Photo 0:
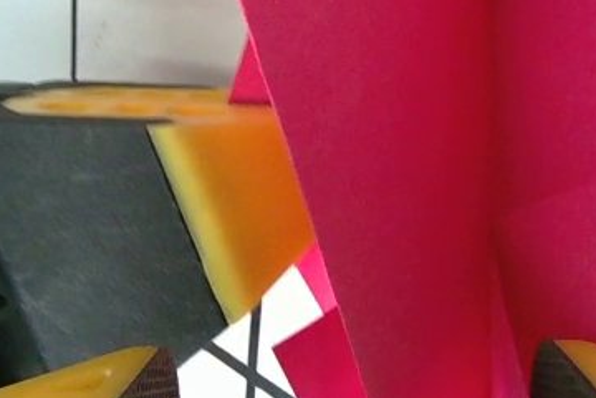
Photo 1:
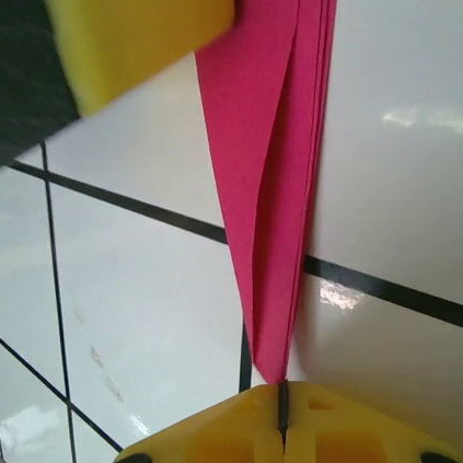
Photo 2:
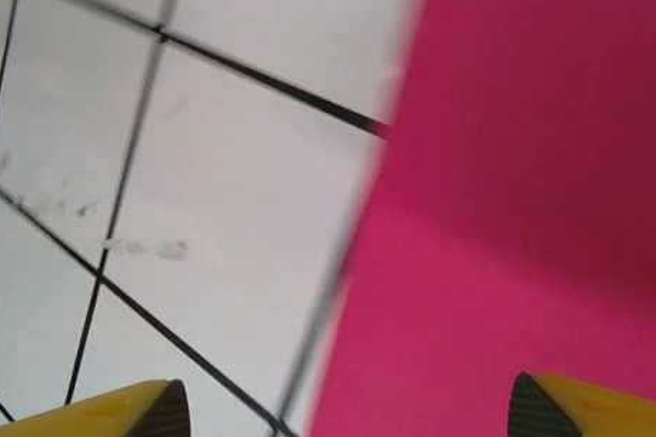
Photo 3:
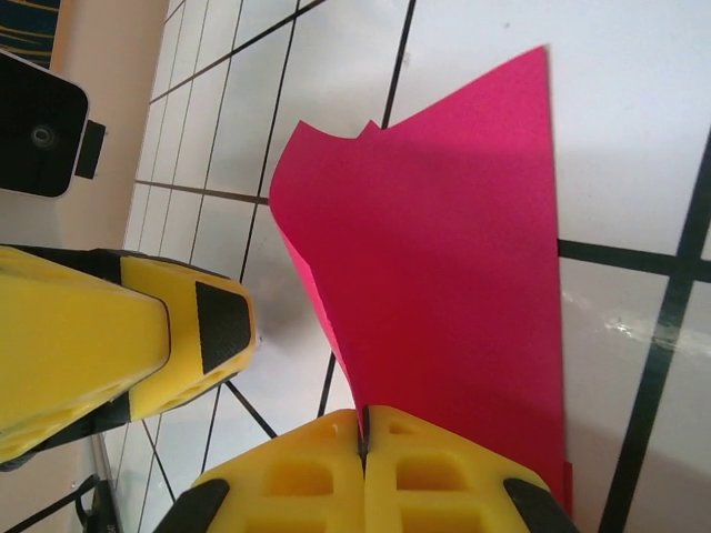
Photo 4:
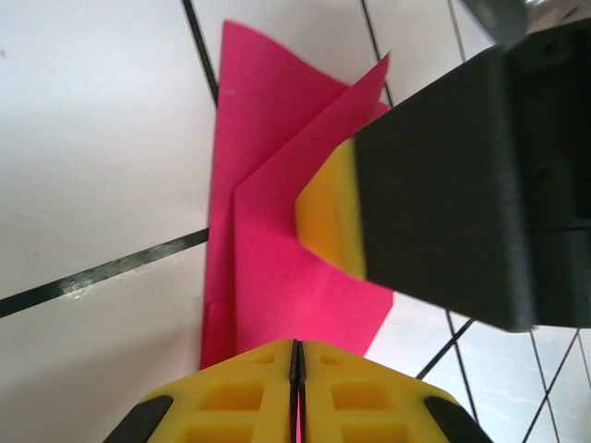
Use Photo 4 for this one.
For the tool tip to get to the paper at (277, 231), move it 0.8 cm left, 1.2 cm up and 4.7 cm forward.
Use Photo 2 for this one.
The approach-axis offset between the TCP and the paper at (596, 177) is 4.9 cm.
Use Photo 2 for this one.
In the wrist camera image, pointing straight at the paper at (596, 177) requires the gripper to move up.
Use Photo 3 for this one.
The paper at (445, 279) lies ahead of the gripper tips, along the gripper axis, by 3.9 cm.
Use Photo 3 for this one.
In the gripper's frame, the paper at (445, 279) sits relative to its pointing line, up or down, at 1.7 cm up.
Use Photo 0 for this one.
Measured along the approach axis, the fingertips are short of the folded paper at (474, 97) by 2.3 cm.
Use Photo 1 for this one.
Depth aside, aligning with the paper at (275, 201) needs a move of 0.2 cm left and 4.2 cm up.
